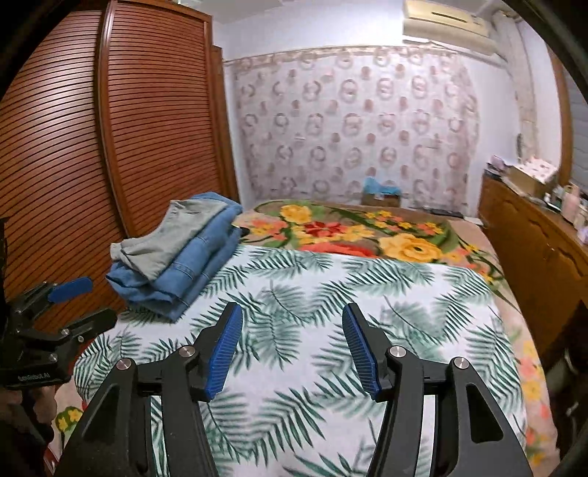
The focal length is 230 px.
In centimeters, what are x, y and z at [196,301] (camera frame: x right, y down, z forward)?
(-18.7, 9.3, 43.8)

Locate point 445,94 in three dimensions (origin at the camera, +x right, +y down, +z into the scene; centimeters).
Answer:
(132.4, -137.1, 134.0)

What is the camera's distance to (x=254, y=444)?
204 millimetres

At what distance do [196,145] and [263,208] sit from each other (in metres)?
0.610

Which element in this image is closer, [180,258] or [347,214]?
[180,258]

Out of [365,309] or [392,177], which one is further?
[392,177]

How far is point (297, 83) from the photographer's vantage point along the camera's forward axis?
5.640 feet

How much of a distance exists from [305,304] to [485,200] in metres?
2.169

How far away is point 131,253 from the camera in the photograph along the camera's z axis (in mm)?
365

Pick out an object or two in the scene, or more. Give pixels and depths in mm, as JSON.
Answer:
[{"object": "floral blanket", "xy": [349, 235], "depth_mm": 1176}]

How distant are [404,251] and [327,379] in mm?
885

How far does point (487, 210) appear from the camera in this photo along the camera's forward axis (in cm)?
152.8

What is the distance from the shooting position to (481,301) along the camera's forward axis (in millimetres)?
345

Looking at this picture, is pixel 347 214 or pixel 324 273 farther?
pixel 347 214

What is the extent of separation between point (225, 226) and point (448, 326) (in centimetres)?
49.4

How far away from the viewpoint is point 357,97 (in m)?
1.653

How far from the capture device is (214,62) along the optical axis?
3.280 ft

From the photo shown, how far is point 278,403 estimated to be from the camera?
25.2 centimetres
